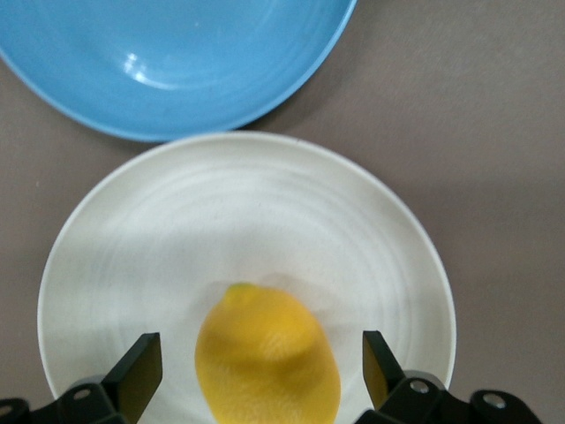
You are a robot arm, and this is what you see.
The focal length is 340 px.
Q: How far sideways, vertically and forward or back is the lemon from the tool tip? Give it in centimetres. Positive means right and up and forward.
A: [+0.2, -0.1, -1.3]
